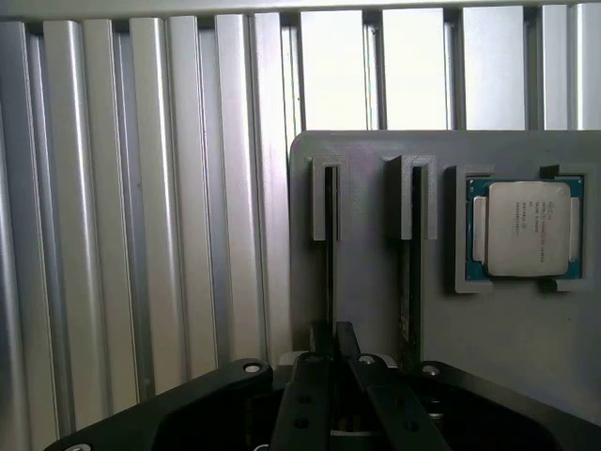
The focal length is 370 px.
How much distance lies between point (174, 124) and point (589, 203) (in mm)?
195

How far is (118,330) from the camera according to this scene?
0.590 feet

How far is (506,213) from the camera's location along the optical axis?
159 millimetres

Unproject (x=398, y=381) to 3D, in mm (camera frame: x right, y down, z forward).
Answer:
(25, 39, 94)

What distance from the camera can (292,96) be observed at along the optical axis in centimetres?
17.9

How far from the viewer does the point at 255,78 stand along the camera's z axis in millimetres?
178

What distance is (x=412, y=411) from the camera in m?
0.079

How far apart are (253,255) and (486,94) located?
139 mm

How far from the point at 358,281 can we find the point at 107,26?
170 millimetres

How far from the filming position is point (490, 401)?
0.280ft

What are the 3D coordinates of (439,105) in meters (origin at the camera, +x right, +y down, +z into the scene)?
(0.068, -0.061, 0.180)

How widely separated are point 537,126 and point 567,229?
0.184 ft

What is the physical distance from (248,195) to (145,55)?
0.274 feet

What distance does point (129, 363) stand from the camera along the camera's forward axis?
180 millimetres

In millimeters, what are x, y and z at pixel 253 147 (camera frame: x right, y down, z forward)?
(-23, -40, 179)

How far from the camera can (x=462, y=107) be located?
0.181 m

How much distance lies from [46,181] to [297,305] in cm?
13.5

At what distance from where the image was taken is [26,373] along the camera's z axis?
0.587 feet
